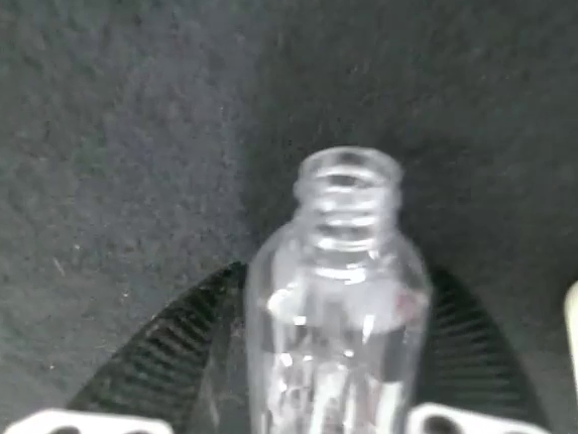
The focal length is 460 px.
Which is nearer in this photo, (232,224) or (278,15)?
(278,15)

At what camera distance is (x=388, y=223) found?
4.48 inches

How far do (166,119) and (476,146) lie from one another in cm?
7.3

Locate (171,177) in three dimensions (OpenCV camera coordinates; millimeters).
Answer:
(-30, -10, 119)

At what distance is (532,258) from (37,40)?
0.132 m

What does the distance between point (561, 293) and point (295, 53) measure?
97mm

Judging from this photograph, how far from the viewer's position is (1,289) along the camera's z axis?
5.78 inches

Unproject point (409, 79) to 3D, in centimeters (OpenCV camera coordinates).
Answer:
(2.6, -3.0, 10.0)

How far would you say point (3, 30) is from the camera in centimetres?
10.3

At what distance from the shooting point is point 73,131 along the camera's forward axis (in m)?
0.114

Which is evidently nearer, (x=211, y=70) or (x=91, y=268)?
(x=211, y=70)

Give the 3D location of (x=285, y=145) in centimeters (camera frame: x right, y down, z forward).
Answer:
(-0.1, -1.7, 11.1)

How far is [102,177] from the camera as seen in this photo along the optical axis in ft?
0.395

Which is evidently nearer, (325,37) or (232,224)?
(325,37)

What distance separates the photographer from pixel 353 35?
0.096 meters

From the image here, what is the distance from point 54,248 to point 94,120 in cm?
4.5

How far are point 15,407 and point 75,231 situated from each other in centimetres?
10.0

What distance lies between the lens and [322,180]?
0.363 ft

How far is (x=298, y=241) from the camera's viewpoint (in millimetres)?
117

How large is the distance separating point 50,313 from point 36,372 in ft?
0.116

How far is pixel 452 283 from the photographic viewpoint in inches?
4.61
